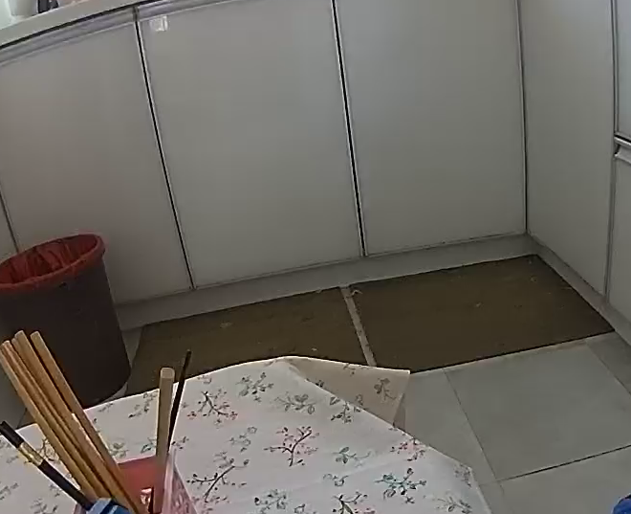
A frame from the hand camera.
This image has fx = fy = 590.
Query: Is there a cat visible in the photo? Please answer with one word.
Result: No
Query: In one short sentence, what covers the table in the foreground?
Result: The table is covered with a white cloth bearing a floral pattern.
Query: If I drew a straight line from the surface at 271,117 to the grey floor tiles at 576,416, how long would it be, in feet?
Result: 2.7 ft
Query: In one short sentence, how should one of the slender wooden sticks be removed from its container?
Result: Grip a single stick near its upper end and lift it out gently along its length, without tipping the container.
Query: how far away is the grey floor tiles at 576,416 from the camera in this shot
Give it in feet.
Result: 2.9 ft
